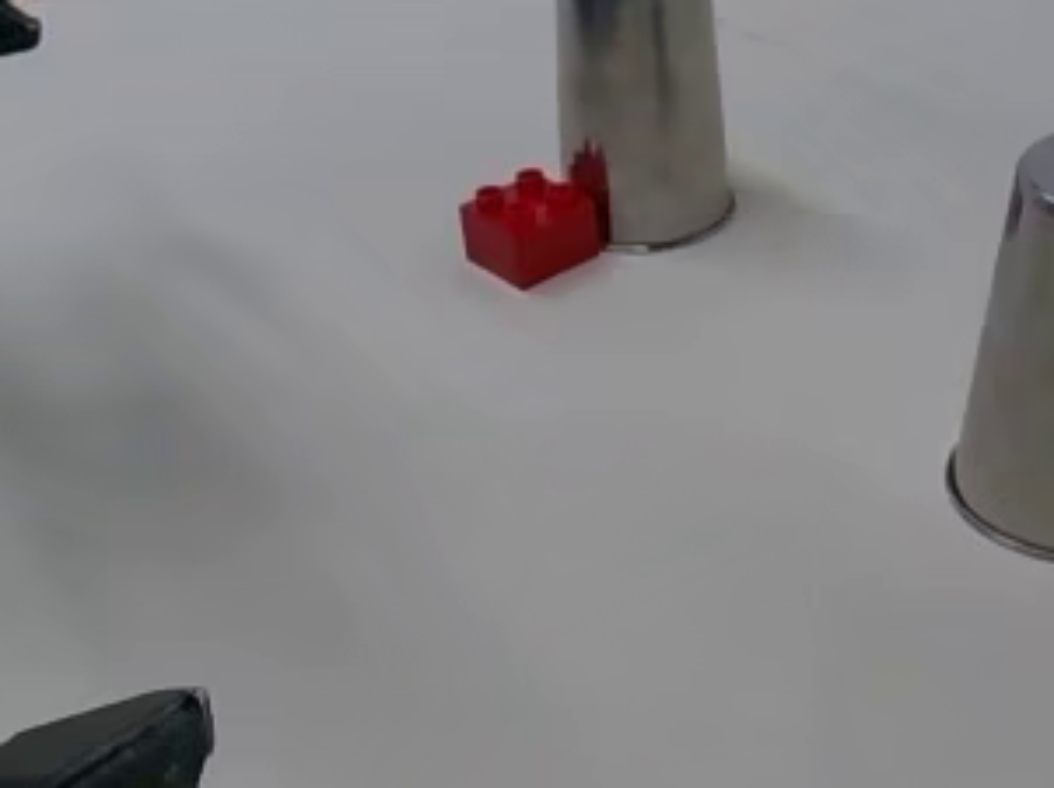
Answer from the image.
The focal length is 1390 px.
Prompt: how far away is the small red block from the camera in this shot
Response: About 0.405 meters.

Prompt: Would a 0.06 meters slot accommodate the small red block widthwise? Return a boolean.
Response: True

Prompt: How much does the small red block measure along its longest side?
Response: About 0.041 meters.

